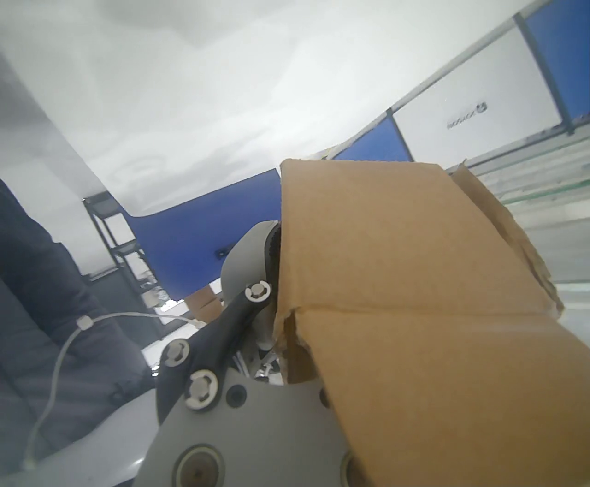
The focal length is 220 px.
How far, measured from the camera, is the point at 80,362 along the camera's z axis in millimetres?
513

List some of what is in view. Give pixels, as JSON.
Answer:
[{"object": "carton", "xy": [405, 276]}]

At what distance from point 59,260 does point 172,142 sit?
2.178 ft

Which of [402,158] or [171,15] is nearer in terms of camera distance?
[171,15]

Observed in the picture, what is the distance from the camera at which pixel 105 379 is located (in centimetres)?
52.2

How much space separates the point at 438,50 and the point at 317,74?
245 mm

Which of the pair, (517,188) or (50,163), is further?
(517,188)

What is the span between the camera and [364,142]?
10.784ft

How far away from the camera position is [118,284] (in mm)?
3126

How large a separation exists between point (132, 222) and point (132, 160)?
301mm

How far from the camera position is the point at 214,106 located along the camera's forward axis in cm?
20.8

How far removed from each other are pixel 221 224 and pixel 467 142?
9.743 ft

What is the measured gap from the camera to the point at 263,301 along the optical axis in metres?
0.08

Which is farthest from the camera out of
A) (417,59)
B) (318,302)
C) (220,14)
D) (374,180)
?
(417,59)

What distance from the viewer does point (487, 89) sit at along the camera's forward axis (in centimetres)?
199.3

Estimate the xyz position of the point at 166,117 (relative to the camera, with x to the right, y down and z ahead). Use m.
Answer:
(-0.106, -0.111, 0.190)

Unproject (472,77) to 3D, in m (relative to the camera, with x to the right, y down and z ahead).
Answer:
(1.886, -1.677, 2.051)

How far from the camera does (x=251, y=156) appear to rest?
0.39 metres
